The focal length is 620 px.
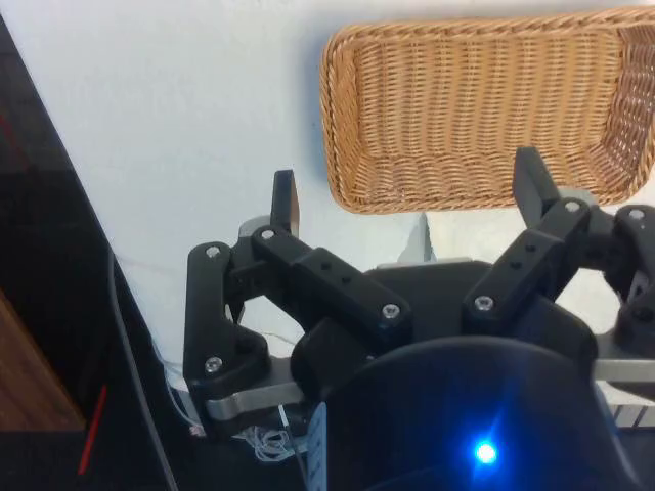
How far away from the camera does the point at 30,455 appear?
3.716ft

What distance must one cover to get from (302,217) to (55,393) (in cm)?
61.6

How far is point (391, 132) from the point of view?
24.05 inches

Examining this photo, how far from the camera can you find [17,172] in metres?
1.64

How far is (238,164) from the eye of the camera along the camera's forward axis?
65.9 cm

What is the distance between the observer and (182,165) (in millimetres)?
662

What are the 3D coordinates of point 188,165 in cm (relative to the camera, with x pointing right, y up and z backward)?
(-14.9, 9.7, -66.2)

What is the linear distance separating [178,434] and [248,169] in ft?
2.20

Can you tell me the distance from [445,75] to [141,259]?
42.7 cm

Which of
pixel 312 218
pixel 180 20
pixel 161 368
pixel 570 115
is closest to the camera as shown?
pixel 180 20

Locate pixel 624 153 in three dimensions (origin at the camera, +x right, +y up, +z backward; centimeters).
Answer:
(28.0, 9.8, -59.6)

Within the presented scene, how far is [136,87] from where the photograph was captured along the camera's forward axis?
0.60m

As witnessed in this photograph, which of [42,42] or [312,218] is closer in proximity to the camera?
[42,42]

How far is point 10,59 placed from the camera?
1.42 metres

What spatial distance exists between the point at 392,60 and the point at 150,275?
0.42 m

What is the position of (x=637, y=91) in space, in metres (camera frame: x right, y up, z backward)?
(0.273, 0.147, -0.558)

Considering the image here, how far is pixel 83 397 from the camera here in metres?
1.16

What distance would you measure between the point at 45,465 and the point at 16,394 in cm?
15.7

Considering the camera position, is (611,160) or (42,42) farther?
(611,160)

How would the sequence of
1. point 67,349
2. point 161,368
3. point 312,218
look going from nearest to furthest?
1. point 312,218
2. point 161,368
3. point 67,349

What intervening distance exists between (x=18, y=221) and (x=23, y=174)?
0.518ft

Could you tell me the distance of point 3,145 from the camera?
1.59 metres
